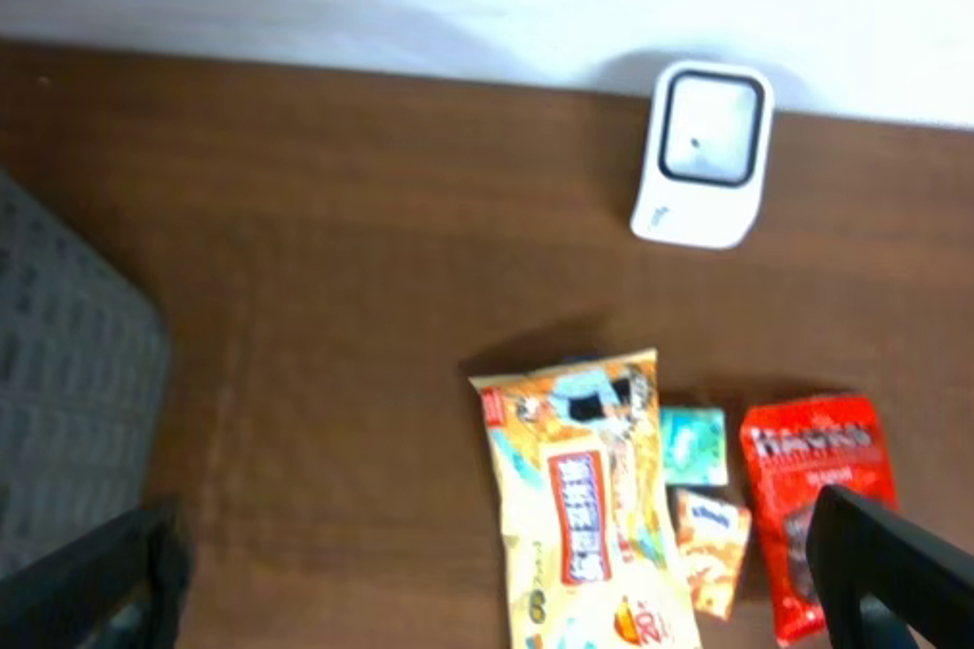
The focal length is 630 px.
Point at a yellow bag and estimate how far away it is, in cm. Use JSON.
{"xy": [596, 590], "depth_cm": 40.9}
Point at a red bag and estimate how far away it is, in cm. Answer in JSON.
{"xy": [810, 439], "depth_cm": 45.3}
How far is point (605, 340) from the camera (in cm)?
50.7
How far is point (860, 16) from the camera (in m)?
0.46
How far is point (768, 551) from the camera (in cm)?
44.2
